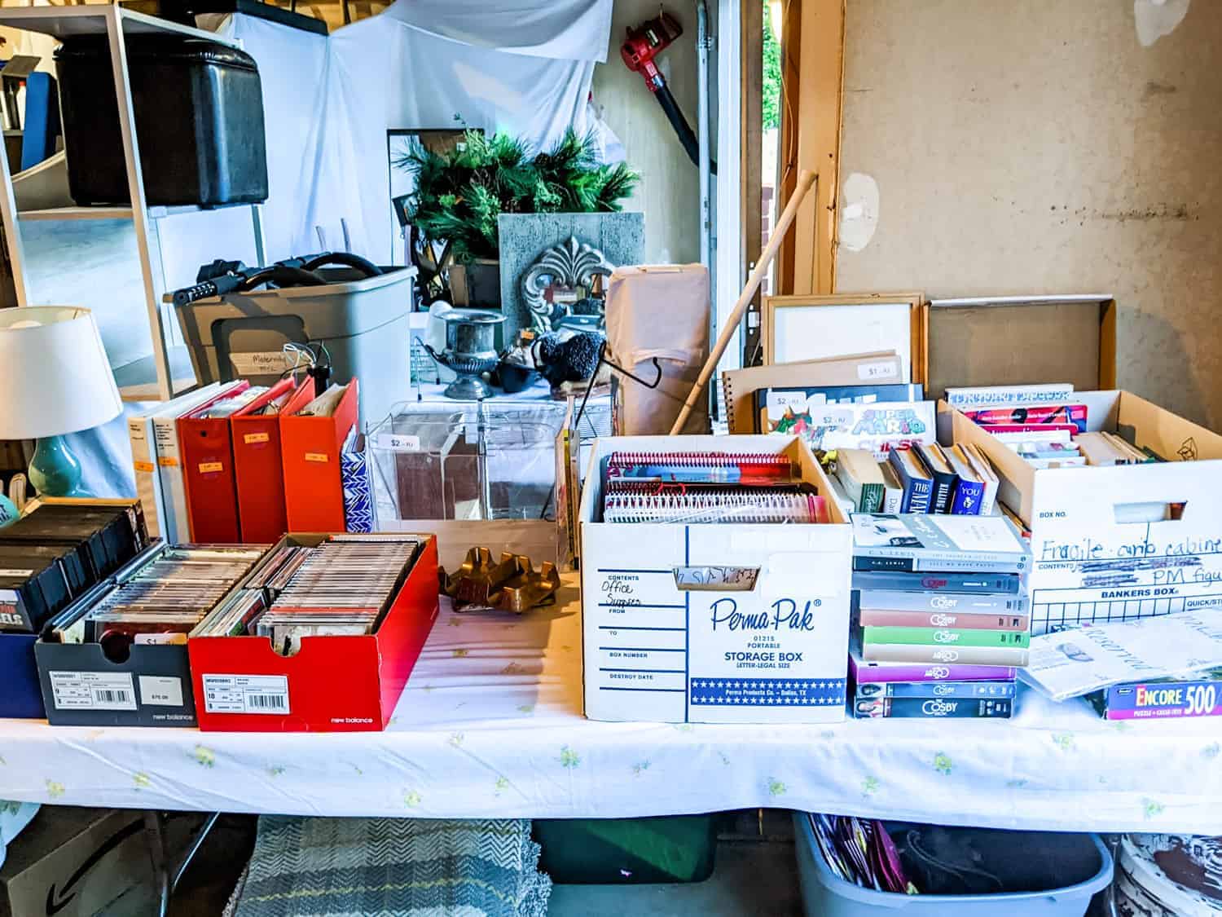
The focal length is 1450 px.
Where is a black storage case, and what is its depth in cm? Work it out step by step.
Position in the image: (168, 121)
Endpoints: (60, 99), (265, 146)
Span in the image = sqrt((265 - 60)^2 + (146 - 99)^2) = 210 px
Actual span: about 42.6 cm
Depth = focal length * actual span / span in the image = 1450 * 42.6 / 210 = 294.1 cm
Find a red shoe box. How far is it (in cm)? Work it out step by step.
Position in the image: (317, 667)
Endpoints: (197, 713), (437, 615)
Span in the image = sqrt((437 - 197)^2 + (713 - 615)^2) = 259 px
Actual span: about 28.4 cm
Depth = focal length * actual span / span in the image = 1450 * 28.4 / 259 = 159.0 cm
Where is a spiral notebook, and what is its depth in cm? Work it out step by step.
Position in the image: (708, 489)
Endpoints: (605, 484), (825, 499)
Span in the image = sqrt((825 - 605)^2 + (499 - 484)^2) = 221 px
Actual span: about 26.2 cm
Depth = focal length * actual span / span in the image = 1450 * 26.2 / 221 = 171.9 cm
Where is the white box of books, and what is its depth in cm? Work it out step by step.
Position in the image: (715, 604)
Endpoints: (583, 570), (847, 638)
Span in the image = sqrt((847 - 583)^2 + (638 - 570)^2) = 273 px
Actual span: about 29.4 cm
Depth = focal length * actual span / span in the image = 1450 * 29.4 / 273 = 156.2 cm
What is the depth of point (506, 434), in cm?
224.2
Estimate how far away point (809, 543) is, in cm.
153.1
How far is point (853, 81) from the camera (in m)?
2.19
